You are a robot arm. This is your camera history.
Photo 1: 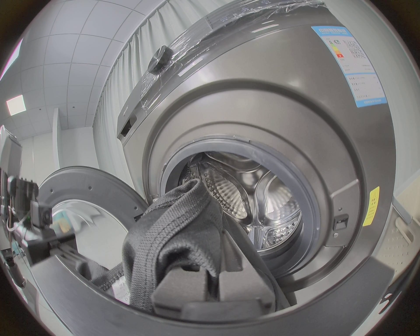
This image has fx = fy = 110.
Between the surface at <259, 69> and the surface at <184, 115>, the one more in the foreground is the surface at <259, 69>.
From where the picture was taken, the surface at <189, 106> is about 16.3 centimeters away.
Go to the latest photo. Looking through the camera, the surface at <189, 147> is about 17.9 centimeters away.
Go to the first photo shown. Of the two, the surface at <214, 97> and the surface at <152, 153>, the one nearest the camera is the surface at <214, 97>.
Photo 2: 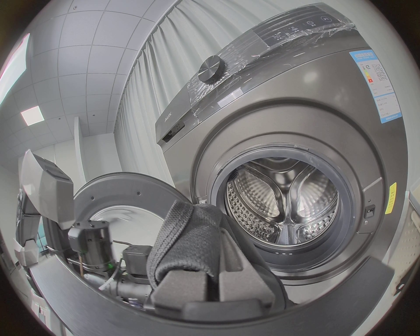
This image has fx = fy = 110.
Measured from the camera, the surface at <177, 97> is 27.3 centimeters away.
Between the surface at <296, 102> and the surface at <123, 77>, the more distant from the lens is the surface at <123, 77>.
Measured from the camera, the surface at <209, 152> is 26.3 centimeters away.
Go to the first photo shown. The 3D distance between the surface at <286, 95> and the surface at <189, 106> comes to 13.4 centimeters.
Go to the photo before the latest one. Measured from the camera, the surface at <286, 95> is 9.5 centimeters away.
